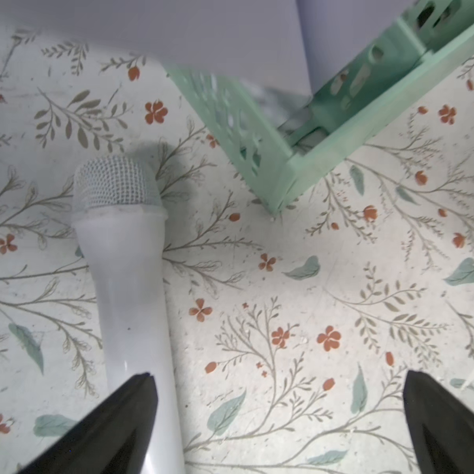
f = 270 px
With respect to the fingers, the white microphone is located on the left.
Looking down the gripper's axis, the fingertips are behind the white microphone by 6.7cm.
